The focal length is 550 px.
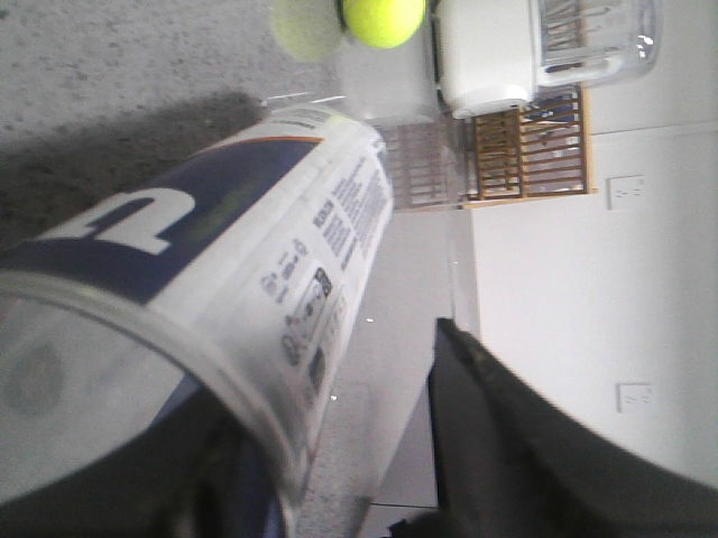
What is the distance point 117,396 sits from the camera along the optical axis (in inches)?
6.85

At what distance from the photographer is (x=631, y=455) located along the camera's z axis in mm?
70

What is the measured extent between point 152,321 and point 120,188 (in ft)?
0.36

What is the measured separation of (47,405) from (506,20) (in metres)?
0.94

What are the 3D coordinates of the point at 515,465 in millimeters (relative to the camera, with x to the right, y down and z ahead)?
(21, 30, 76)

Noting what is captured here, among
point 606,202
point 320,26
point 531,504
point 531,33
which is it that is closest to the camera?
point 531,504

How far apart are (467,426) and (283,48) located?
26.7 centimetres

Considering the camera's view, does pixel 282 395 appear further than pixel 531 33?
No

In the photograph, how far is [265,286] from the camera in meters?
0.11

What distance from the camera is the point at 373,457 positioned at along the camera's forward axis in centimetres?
43.5

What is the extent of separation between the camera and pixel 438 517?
8.7 centimetres

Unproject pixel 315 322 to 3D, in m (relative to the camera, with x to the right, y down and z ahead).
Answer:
(-0.010, 0.017, 0.123)

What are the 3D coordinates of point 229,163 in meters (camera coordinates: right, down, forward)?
(-0.036, -0.023, 0.153)

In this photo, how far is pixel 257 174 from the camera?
0.14m

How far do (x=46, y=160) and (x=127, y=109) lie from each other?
0.04 metres

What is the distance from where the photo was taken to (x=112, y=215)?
0.374ft

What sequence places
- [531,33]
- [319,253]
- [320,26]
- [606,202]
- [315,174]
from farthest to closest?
[606,202] > [531,33] > [320,26] > [315,174] > [319,253]

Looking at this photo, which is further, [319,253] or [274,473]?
[319,253]

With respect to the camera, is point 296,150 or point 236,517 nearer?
point 236,517

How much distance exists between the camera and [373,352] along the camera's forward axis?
1.484 feet

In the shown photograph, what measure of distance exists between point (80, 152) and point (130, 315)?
100 millimetres

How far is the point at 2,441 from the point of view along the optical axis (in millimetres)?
136

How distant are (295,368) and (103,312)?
39mm
